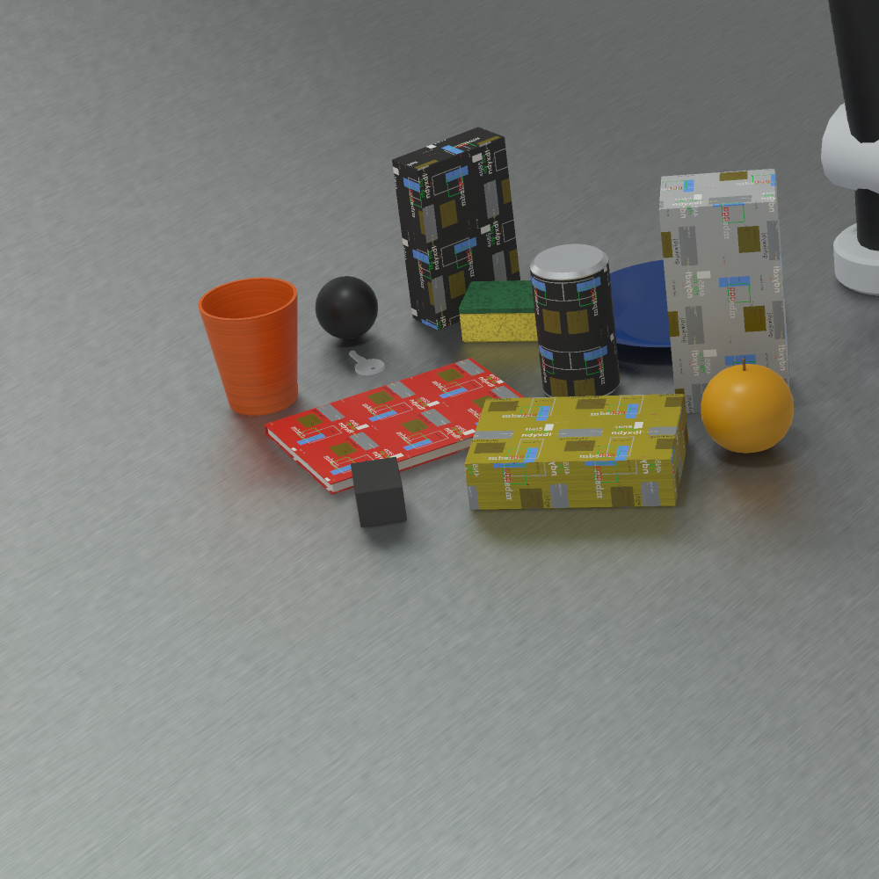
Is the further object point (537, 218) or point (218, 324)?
point (537, 218)

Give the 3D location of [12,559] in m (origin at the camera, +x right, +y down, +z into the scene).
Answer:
(-0.342, 0.096, 2.372)

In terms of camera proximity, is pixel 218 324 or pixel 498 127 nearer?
pixel 218 324

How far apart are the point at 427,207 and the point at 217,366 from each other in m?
0.238

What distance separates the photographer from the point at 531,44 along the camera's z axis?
3.310 m

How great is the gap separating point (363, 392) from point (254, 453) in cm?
11.8

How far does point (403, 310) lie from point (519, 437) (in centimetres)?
37.8

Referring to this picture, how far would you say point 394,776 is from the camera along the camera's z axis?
6.660ft

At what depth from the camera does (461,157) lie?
261.9 centimetres

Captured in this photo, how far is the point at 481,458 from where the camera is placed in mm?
2341

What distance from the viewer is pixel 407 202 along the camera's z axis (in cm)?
262.7

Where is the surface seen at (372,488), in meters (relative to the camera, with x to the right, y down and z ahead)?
(-0.053, 0.039, 2.342)

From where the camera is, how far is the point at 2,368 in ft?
8.857

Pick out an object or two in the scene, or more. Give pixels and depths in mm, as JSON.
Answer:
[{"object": "box", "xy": [722, 276], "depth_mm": 2401}, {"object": "sponge", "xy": [498, 312], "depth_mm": 2613}]

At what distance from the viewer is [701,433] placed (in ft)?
7.967

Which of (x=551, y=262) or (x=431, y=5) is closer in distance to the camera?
(x=551, y=262)

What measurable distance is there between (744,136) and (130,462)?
821 millimetres

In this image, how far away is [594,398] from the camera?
7.913ft
